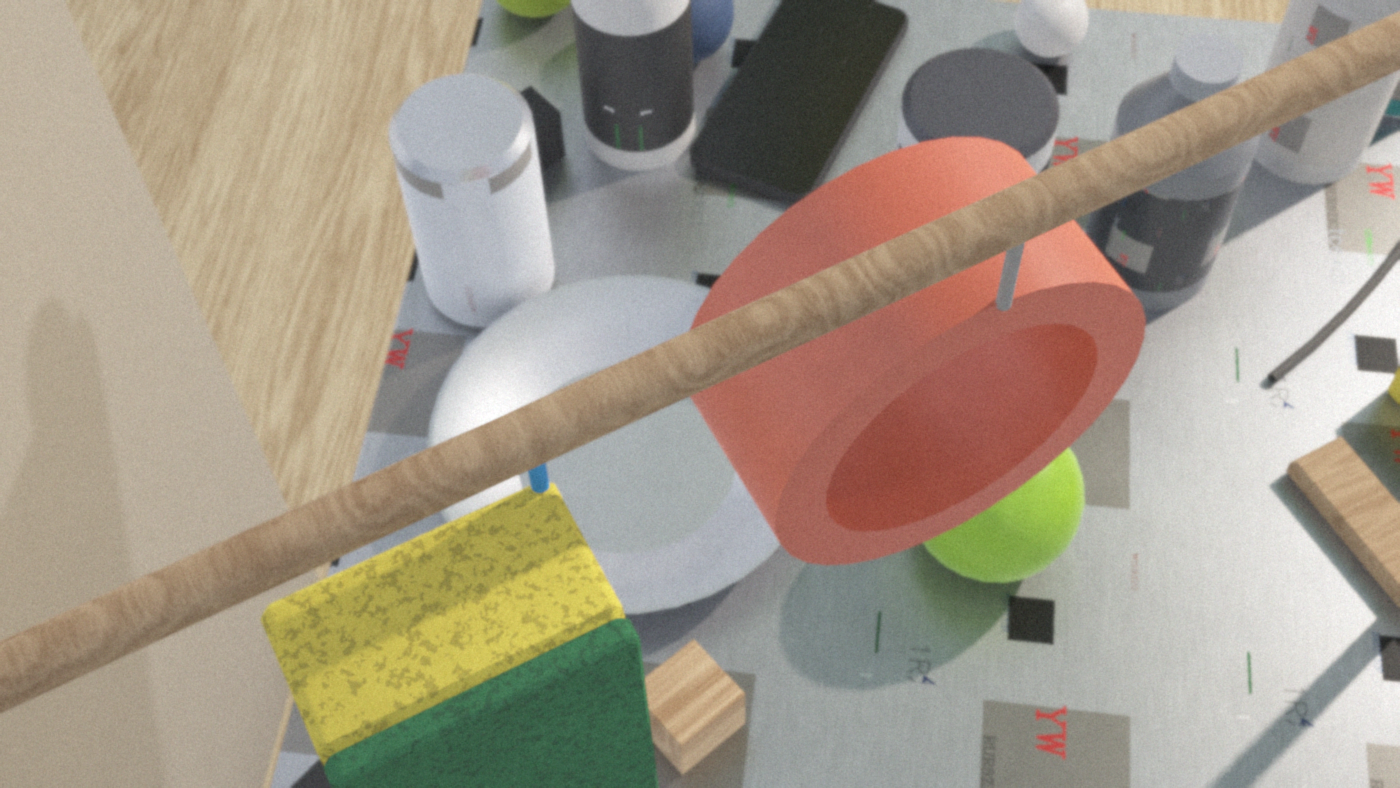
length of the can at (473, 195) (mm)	123
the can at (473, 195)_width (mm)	64
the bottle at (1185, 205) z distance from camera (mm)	829
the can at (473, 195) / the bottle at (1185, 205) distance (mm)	330
